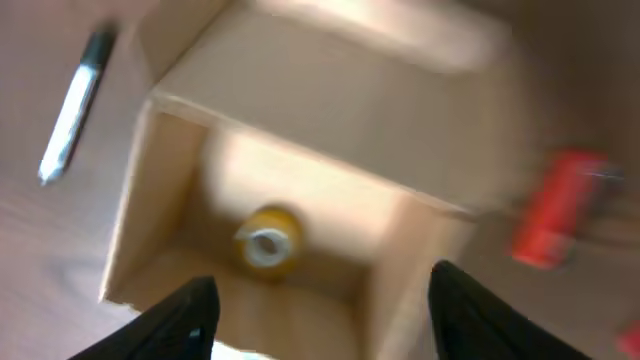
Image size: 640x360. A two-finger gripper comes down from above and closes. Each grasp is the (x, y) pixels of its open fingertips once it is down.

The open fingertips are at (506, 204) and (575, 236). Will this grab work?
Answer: Yes

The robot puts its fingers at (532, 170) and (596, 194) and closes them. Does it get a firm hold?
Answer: Yes

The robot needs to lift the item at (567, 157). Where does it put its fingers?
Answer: [[518, 197], [580, 212]]

